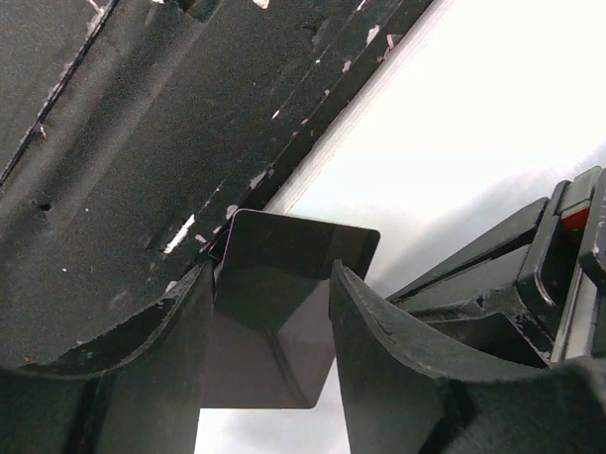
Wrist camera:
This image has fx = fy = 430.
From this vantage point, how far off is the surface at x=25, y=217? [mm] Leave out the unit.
117

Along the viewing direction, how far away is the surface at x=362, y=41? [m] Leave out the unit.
0.123

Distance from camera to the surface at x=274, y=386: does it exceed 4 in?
yes

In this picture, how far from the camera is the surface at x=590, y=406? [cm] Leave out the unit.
3.4

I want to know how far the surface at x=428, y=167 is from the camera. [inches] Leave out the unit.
5.9

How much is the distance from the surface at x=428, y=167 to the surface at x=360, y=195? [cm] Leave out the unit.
2.5

